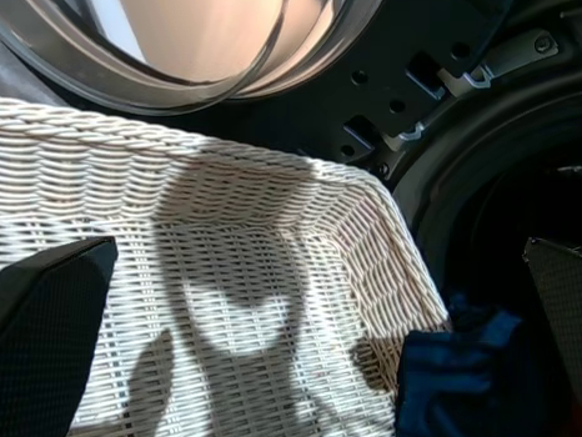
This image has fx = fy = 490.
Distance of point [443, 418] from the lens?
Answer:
35.2 cm
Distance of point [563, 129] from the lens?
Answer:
30.6 cm
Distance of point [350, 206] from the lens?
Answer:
39.7 cm
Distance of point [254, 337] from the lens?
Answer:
31.7 cm
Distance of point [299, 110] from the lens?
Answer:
34.7 cm
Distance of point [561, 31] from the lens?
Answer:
28.3 cm
